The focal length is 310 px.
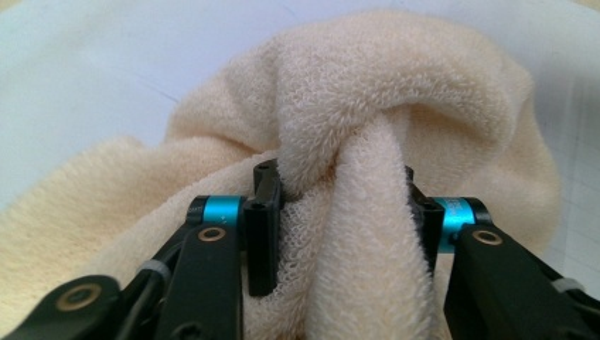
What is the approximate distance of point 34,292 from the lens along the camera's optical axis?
0.13 m

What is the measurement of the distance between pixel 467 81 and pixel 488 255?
0.187ft

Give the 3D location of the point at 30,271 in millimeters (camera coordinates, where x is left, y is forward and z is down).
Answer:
(112, 127, 42)

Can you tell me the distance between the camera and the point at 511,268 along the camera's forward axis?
0.06m

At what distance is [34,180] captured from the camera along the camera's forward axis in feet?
0.59

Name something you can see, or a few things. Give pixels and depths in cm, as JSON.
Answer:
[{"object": "towel", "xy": [395, 106], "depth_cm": 10.4}]

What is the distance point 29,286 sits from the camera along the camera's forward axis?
0.413 feet

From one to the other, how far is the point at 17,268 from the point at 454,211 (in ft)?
0.54

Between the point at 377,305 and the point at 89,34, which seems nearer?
the point at 377,305

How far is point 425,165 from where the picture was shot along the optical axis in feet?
0.43

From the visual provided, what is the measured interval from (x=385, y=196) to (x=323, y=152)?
0.03m

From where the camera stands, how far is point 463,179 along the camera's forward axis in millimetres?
133

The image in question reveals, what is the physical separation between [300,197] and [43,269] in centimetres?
11.8

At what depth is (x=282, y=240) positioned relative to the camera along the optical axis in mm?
90

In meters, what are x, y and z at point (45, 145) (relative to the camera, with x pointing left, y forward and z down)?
(0.160, 0.192, -0.016)

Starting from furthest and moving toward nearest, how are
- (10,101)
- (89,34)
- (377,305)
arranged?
1. (89,34)
2. (10,101)
3. (377,305)

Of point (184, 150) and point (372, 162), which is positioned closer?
point (372, 162)

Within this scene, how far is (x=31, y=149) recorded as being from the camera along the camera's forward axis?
190 mm
